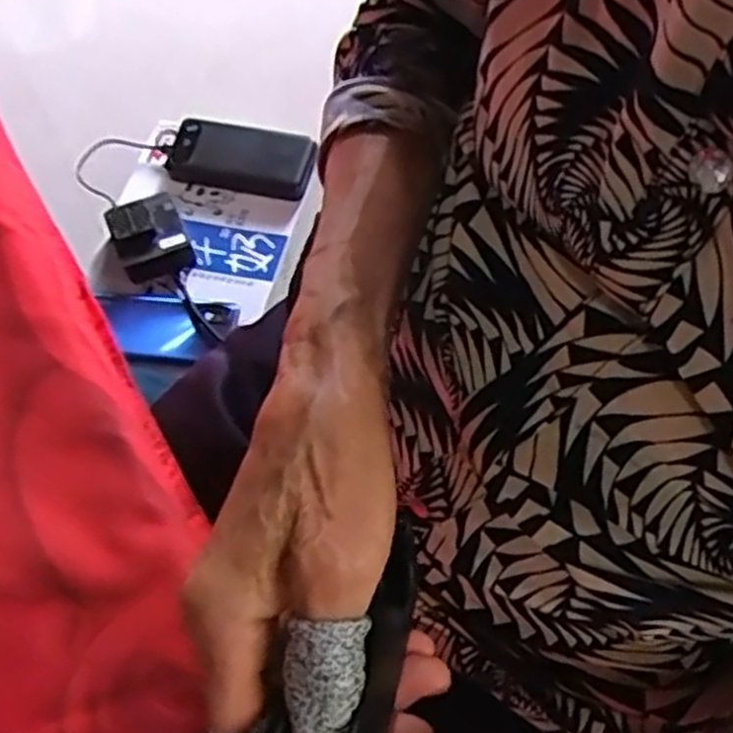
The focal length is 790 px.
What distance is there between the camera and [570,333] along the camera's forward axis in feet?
0.851

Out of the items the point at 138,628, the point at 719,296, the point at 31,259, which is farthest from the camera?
the point at 31,259

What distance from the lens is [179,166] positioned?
2.933 feet

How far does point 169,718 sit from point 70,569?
7.1 cm

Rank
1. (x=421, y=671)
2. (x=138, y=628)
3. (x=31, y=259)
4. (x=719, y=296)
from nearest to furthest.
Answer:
(x=719, y=296) < (x=421, y=671) < (x=138, y=628) < (x=31, y=259)

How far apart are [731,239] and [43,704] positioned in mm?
270

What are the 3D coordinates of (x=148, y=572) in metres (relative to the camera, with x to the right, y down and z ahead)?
(-0.082, 0.078, 0.303)

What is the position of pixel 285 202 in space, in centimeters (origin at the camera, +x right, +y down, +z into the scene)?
(-8.4, -17.7, 86.9)

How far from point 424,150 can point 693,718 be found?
0.256 metres

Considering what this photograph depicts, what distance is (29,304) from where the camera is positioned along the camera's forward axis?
0.361m

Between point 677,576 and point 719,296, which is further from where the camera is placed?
point 677,576

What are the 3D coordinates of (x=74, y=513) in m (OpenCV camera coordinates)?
(-0.113, 0.058, 0.317)

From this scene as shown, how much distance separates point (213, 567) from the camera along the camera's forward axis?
0.737ft

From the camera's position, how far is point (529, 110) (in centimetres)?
24.7

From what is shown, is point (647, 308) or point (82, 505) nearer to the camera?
point (647, 308)

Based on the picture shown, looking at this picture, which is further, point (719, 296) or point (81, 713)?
point (81, 713)

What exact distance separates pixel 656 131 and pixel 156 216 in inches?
27.90

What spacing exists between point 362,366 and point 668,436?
10.0cm

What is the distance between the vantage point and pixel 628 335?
249 mm

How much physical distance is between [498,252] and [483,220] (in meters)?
0.014

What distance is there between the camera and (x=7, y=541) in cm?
31.4

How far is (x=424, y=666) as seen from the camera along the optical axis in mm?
263

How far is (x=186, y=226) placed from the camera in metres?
0.853
